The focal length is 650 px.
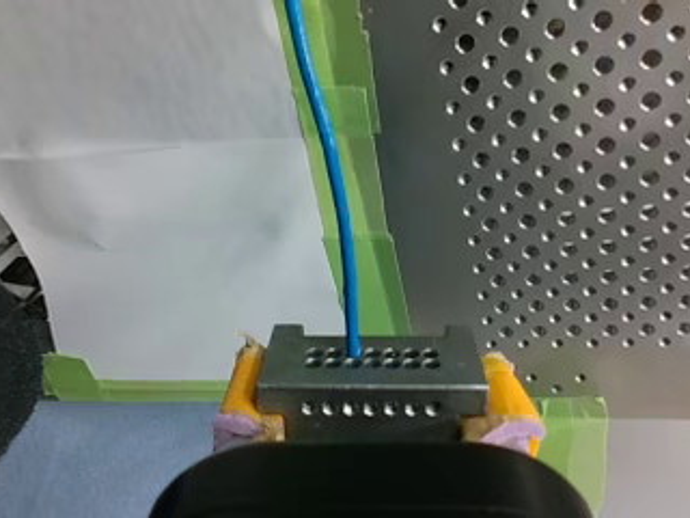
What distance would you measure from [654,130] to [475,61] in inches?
3.55

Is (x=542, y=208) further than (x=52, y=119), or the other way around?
(x=52, y=119)

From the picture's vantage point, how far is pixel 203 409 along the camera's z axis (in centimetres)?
58.9

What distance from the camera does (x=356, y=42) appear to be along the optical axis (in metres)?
0.316

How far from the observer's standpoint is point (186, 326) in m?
0.480

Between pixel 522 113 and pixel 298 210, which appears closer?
pixel 522 113

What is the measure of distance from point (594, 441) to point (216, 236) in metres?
0.280

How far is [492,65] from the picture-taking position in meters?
0.308

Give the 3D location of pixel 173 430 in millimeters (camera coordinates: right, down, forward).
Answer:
(-160, 160, 607)

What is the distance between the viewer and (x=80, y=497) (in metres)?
0.638

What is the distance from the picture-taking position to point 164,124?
38.2 cm

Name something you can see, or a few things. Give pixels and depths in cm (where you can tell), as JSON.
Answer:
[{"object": "connector", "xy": [369, 367]}, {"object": "green tape", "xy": [380, 260], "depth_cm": 39.0}]

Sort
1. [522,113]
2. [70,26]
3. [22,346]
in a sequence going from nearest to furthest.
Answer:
[522,113]
[70,26]
[22,346]

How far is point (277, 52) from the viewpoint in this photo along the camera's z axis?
33.1cm

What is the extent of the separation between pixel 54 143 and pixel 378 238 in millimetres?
220

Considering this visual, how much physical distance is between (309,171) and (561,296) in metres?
0.162

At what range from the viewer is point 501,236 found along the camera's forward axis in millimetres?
360

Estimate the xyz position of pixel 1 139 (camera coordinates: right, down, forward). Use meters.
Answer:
(-0.227, -0.079, 0.441)
